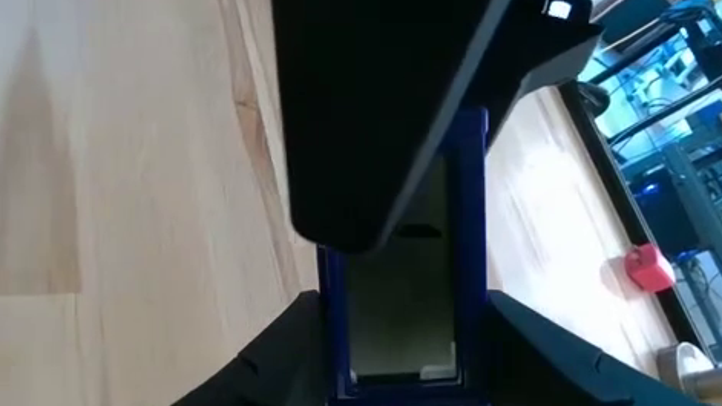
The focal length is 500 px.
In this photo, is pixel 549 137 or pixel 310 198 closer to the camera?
pixel 310 198

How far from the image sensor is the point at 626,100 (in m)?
3.366

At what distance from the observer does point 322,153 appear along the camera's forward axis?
63 mm

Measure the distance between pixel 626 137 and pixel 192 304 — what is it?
3.514m

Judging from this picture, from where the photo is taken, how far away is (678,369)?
18.01 inches

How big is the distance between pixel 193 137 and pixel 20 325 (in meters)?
0.109

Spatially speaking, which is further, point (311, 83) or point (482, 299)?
point (482, 299)

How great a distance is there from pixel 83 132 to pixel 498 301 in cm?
17.6

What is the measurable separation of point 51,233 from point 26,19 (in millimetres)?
96

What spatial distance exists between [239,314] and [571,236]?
1.210 feet

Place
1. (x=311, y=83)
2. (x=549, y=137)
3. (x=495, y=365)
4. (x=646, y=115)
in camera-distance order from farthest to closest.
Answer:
(x=646, y=115) > (x=549, y=137) > (x=495, y=365) > (x=311, y=83)

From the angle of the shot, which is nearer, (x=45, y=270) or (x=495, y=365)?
(x=495, y=365)

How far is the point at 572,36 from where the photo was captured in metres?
0.129

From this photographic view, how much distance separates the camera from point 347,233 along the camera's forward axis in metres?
0.064

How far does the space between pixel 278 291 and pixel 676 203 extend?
2.848 m

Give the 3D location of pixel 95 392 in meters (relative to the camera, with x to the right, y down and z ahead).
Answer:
(-0.086, 0.061, 0.158)

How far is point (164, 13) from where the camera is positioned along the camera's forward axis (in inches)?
10.18

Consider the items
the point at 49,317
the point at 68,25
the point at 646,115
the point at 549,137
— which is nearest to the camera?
the point at 49,317

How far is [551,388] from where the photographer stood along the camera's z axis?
69 millimetres

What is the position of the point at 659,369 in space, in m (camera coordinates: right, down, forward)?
(0.289, 0.162, 0.468)

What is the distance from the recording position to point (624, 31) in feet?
11.321

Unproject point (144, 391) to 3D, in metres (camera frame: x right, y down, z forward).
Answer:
(-0.074, 0.065, 0.168)

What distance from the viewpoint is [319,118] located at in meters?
0.062
